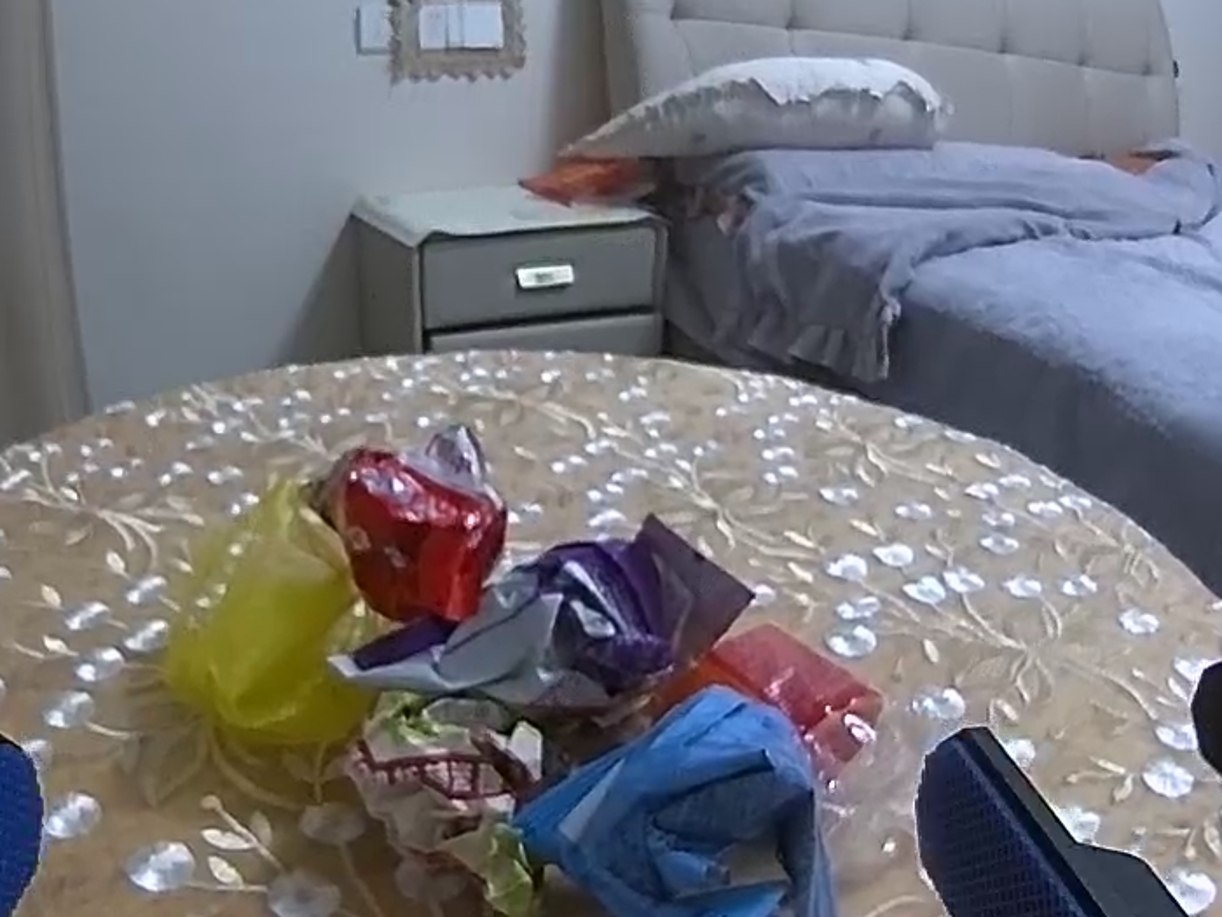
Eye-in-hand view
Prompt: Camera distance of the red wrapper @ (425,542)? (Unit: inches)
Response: 14.9 in

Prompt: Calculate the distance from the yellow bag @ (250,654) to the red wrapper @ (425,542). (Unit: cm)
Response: 7.6 cm

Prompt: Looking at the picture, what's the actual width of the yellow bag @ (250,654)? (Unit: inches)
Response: 2.8 in

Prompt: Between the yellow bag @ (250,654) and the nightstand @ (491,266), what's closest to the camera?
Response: the yellow bag

